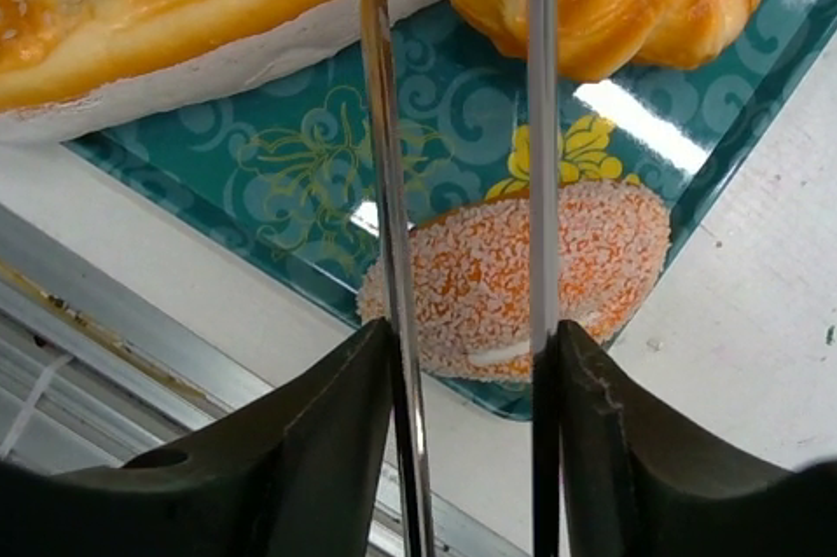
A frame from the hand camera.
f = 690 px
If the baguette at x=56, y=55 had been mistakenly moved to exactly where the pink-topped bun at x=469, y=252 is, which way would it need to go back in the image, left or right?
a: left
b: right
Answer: a
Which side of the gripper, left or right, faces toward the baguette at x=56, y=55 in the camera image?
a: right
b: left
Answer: b
